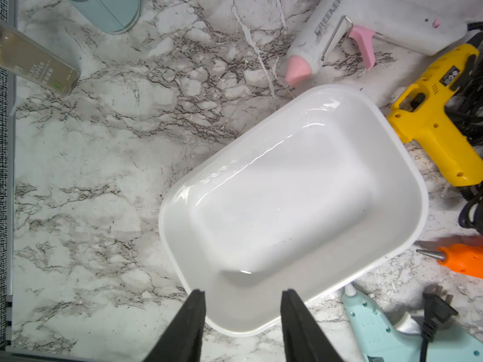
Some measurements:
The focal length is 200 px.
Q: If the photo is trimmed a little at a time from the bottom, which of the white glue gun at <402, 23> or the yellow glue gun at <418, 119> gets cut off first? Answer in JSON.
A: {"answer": "the yellow glue gun"}
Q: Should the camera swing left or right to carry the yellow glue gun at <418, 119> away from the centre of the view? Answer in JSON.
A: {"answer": "left"}
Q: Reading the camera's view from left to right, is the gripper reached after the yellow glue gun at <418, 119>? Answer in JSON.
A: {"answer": "no"}
